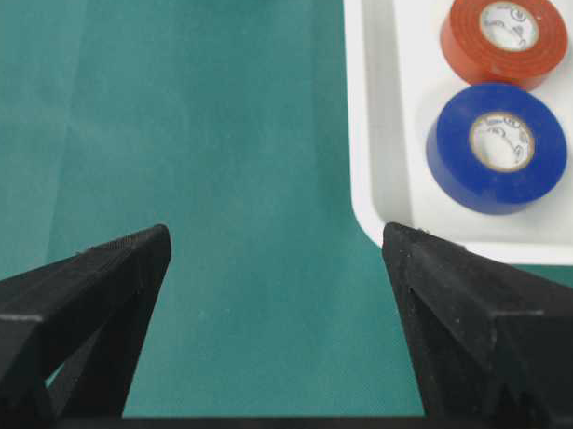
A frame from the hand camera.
How far do you reckon the spot at pixel column 193, row 102 is from the spot at pixel column 128, row 250?
a) 125 mm b) 231 mm
b)
Depth of the spot at pixel column 193, row 102 from the viewer?
a) 242 mm b) 117 mm c) 347 mm d) 169 mm
c)
Could you estimate how far the spot at pixel column 438, row 87 is from the camera?
a) 366 mm b) 259 mm
a)
How far is the spot at pixel column 491, row 300 from me, looking through this camera?
a) 96 mm b) 59 mm c) 158 mm
a)
